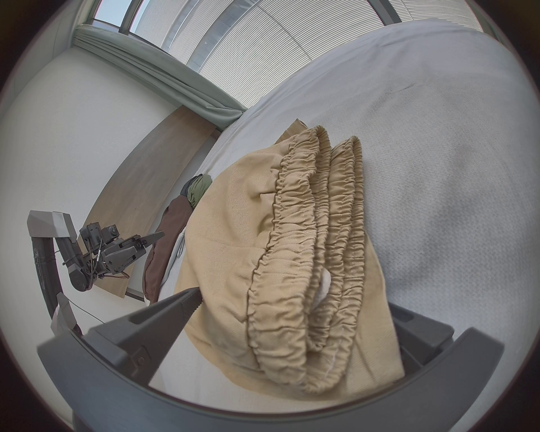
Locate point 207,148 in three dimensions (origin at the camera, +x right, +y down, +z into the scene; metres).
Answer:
(-0.522, -0.572, 1.115)

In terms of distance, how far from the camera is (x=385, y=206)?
0.071 metres

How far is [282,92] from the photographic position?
456 mm

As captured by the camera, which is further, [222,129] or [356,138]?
[222,129]

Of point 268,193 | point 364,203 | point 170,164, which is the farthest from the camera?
point 170,164

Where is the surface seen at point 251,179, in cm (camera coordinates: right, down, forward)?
(-1.7, -3.5, 13.4)

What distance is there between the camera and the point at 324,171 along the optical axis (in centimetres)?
9.3

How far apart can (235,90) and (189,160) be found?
676 millimetres

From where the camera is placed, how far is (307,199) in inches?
3.33

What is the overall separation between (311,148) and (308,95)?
25.9cm

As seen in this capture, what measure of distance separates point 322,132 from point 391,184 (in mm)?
62

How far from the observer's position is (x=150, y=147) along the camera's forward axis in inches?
31.16

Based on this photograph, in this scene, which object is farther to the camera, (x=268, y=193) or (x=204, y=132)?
(x=204, y=132)

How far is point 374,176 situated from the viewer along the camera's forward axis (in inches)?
3.27

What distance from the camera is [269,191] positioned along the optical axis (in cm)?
10.5

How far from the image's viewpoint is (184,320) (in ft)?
0.212

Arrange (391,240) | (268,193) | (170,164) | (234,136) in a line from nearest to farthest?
(391,240)
(268,193)
(234,136)
(170,164)

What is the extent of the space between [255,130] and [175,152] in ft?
2.925

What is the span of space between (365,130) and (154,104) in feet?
5.108

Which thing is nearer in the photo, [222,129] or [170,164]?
[170,164]

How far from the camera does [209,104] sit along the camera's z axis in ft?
3.092

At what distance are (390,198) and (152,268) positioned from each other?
566mm

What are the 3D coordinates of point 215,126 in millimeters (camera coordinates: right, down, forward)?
(-501, -845, 1191)
